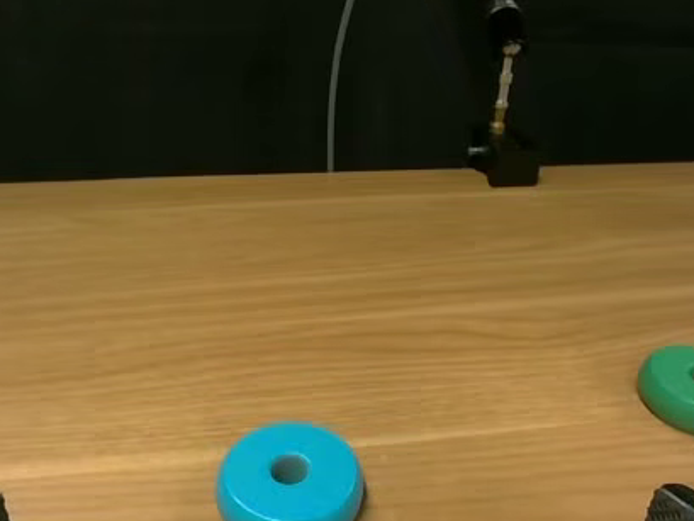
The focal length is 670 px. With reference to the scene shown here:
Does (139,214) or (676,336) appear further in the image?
(139,214)

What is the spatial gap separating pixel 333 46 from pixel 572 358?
0.417 metres

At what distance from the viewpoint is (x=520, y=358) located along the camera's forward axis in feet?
1.252

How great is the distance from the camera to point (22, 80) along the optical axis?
2.050 feet

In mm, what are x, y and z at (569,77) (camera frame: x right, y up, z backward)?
(242, 200, -742)

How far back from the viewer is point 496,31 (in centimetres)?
60.7

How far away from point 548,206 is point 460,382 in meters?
0.269

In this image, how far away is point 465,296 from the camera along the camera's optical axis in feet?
1.445

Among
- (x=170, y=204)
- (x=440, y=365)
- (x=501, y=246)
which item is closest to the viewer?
(x=440, y=365)

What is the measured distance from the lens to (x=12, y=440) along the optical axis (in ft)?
0.992

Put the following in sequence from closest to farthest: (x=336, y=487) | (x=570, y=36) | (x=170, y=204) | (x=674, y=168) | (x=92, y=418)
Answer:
(x=336, y=487), (x=92, y=418), (x=170, y=204), (x=674, y=168), (x=570, y=36)

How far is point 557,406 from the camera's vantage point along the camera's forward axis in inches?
13.65

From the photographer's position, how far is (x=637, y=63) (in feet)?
2.453

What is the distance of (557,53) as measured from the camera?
0.728 metres

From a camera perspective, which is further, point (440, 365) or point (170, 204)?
point (170, 204)

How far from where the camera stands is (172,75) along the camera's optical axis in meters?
0.651

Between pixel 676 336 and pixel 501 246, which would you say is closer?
pixel 676 336

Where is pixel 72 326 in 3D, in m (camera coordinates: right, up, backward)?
(-0.164, -0.039, -0.386)

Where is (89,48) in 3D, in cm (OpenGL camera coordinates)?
(-24.4, 20.1, -62.3)

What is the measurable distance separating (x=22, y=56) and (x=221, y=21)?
18.9 centimetres

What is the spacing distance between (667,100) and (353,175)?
1.326 ft

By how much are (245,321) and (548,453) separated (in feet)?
0.616

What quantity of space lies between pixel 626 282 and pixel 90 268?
1.211ft
